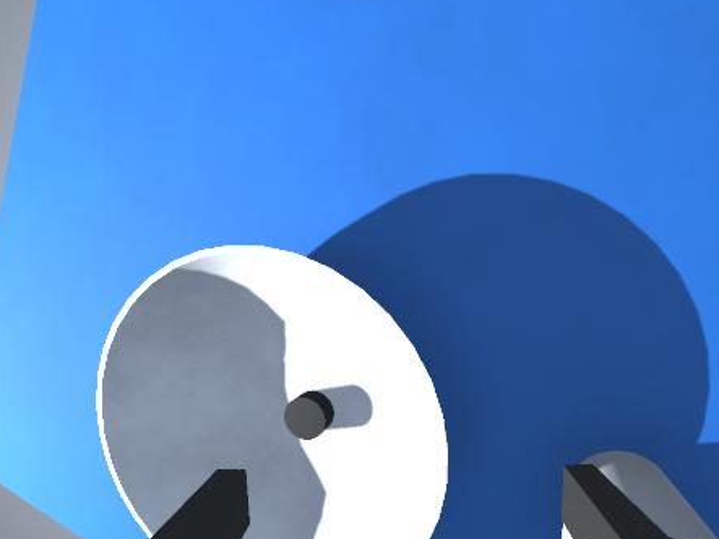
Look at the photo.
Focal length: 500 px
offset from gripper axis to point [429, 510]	0.012 m right, 0.046 m down.
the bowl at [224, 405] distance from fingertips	0.177 m.
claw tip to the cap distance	0.128 m.
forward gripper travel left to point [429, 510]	0.076 m.
